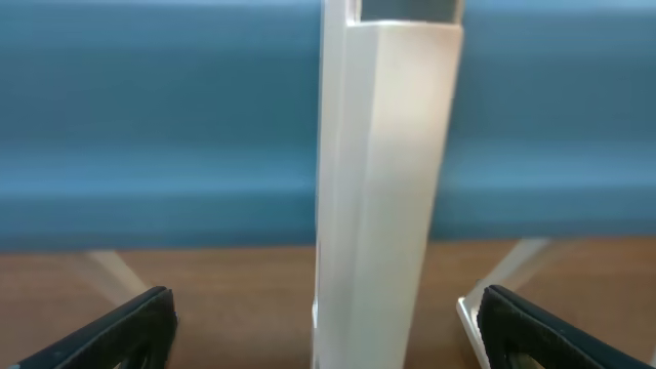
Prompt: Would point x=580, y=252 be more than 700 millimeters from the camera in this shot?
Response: no

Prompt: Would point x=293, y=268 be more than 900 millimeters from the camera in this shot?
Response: no

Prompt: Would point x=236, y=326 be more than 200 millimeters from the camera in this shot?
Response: yes

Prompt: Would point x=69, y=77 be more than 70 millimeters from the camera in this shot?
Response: yes

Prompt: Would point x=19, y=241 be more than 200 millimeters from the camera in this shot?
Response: no

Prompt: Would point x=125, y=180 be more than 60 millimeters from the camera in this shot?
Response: yes

